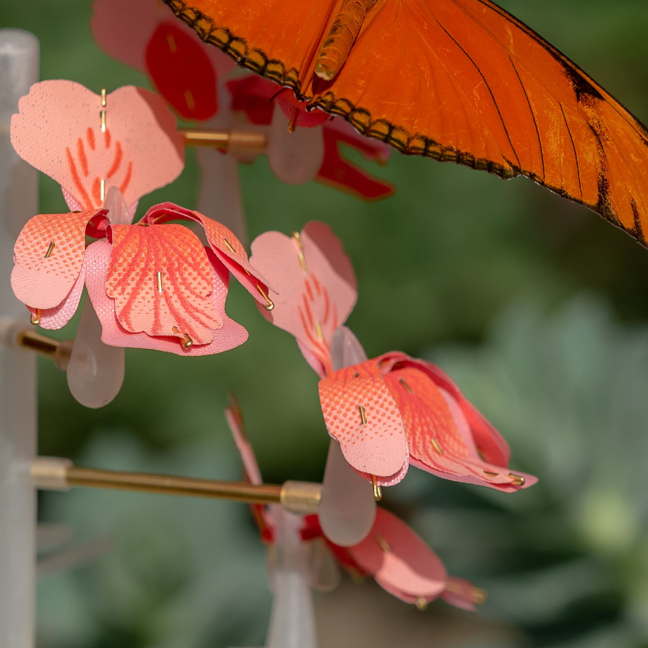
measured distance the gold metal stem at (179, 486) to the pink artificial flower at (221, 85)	4.5 cm.
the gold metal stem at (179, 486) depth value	17.9 cm.
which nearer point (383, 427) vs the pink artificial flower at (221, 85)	Point (383, 427).
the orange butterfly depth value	19.3 cm.
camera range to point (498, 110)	18.7 cm.
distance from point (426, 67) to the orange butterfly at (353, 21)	0.9 cm.
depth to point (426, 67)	19.3 cm.
